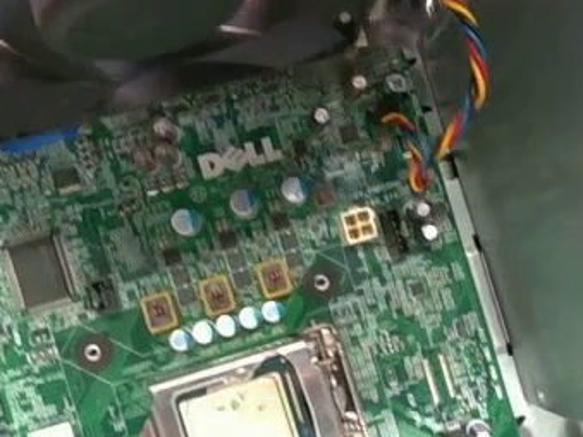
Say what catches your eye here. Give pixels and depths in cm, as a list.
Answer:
- cpu [245, 429]: 21.1 cm

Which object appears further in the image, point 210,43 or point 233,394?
point 233,394

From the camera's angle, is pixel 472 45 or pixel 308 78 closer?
pixel 472 45

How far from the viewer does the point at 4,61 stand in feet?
0.499

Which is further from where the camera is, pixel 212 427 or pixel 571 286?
pixel 212 427

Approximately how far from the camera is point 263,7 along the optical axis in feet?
0.543

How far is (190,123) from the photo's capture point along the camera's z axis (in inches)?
8.89

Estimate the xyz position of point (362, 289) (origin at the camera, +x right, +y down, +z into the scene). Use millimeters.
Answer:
(23, 24, 223)

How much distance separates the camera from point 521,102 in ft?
0.584

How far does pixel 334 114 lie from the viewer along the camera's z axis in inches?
9.01

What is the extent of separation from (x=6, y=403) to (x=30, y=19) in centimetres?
12.9

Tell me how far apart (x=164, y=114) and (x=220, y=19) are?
0.300 ft

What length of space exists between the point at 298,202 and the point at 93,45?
0.104 metres

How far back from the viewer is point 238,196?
0.217 metres

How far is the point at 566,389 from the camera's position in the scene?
0.199 meters

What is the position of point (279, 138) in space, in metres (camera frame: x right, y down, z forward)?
(-0.004, -0.026, 0.227)

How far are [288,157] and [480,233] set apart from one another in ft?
0.236

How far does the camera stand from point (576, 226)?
0.546 feet
